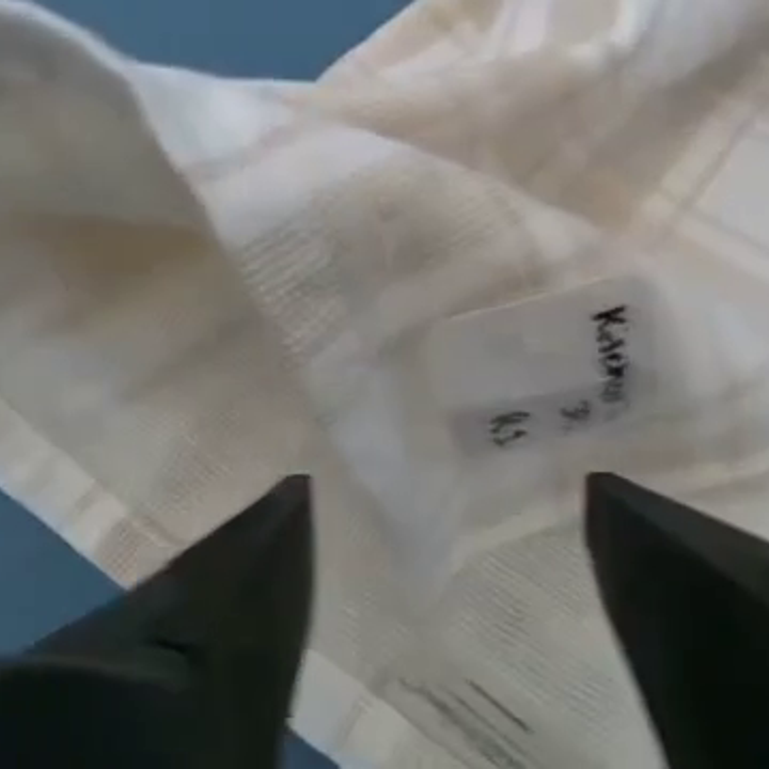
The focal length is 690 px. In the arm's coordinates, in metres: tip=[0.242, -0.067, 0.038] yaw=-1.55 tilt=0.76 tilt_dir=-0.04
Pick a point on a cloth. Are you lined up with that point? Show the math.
Cloth: pixel (135, 377)
Where the gripper would land, going straight down: (418, 560)
Error right in the image: about -0.067 m
Error up in the image: about 0.043 m
Image right, in the arm's axes = (cos(yaw), sin(yaw)) = (cos(-1.55), sin(-1.55)) = (0.021, -1.000)
Image up, in the arm's axes = (-sin(yaw), cos(yaw)) = (1.000, 0.021)
Move = error right * image right + error up * image up = -0.067 * (0.021, -1.000) + 0.043 * (1.000, 0.021) = (0.042, 0.068) m
Goal = tip + move = (0.242, -0.067) + (0.042, 0.068) = (0.284, 0.001) m
Distance to move = sqrt(0.042^2 + 0.068^2) = 0.080 m
Lined up (within 0.02 m)? 0.080 >= 0.02, so no
